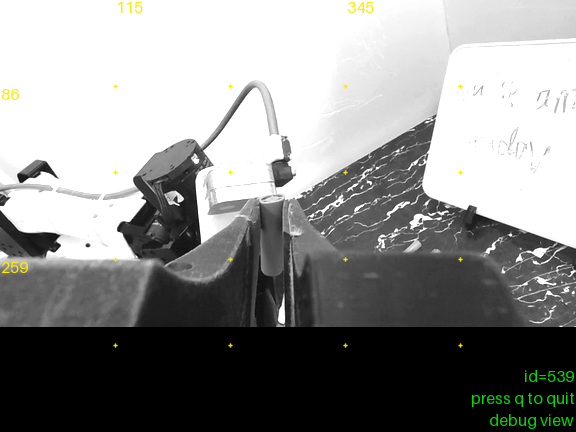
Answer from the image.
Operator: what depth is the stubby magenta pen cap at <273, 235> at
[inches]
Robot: 5.4 inches
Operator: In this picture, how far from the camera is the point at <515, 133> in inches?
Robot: 19.5 inches
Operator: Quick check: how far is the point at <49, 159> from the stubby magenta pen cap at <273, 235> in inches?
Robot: 27.6 inches
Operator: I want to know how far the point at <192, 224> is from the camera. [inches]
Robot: 12.6 inches
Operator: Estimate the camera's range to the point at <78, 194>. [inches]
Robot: 15.0 inches
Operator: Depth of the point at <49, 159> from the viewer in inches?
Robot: 25.6 inches
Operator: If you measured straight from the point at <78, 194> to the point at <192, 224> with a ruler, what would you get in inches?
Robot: 6.6 inches
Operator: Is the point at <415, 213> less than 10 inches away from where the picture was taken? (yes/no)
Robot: no
